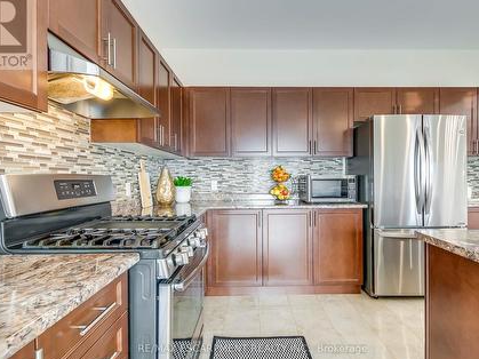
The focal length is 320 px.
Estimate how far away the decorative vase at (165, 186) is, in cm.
300.6
